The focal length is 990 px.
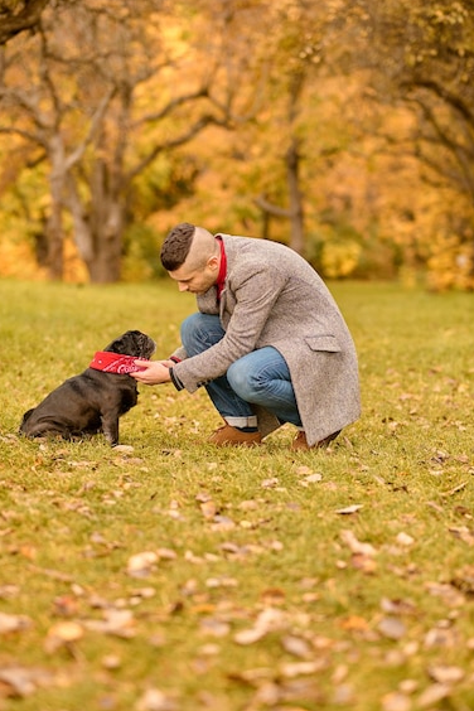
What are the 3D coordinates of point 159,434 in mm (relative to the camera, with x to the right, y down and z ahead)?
(-692, 703, 8841)

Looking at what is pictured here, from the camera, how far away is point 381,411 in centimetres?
1058

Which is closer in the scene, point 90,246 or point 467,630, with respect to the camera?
point 467,630

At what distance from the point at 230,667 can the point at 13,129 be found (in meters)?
26.6

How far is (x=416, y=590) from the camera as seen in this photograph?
4.91 m

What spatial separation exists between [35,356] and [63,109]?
18.1 m

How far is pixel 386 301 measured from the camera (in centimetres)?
3090

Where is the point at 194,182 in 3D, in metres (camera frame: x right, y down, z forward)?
(-1.91, -7.84, 44.76)

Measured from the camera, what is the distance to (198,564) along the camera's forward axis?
206 inches

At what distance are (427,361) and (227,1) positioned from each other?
18.0 meters

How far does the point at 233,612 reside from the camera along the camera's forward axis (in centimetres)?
467

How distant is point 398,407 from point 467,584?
5919 mm

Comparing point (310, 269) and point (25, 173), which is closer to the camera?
point (310, 269)

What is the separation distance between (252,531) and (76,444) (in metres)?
2.34

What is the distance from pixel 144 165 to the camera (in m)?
32.6

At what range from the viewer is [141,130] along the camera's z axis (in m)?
34.8

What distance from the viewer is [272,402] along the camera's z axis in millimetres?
7368

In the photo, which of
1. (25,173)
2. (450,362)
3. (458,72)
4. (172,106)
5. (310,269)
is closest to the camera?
(310,269)

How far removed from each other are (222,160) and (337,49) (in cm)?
1433

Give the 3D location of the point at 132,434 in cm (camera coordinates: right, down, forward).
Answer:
(-92, 70, 878)

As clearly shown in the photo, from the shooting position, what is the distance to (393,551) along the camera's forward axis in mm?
5448

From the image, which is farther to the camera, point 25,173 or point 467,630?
point 25,173

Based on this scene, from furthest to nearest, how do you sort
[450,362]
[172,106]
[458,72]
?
[172,106] → [458,72] → [450,362]
